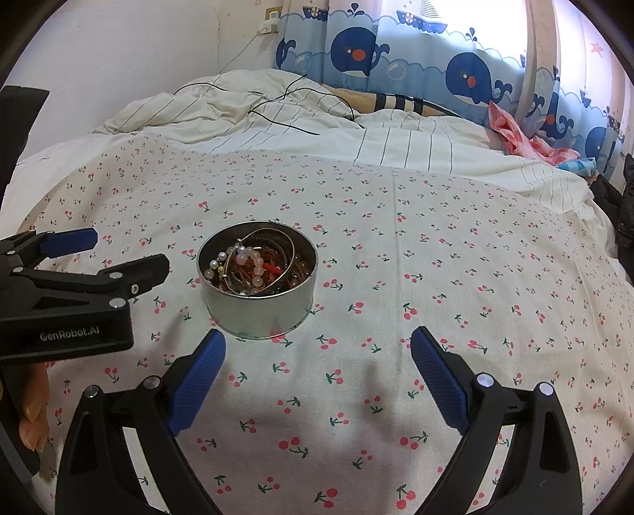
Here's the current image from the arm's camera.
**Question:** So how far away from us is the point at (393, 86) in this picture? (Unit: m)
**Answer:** ~0.743 meters.

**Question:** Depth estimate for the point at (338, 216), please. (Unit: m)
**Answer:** ~0.310 meters.

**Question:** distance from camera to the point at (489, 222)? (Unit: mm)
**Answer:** ~310 millimeters.

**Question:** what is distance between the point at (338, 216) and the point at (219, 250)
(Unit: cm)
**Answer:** ~16.2 centimeters.

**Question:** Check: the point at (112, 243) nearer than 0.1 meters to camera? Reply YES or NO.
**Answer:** NO.

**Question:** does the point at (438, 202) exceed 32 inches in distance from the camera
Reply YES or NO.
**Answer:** NO.

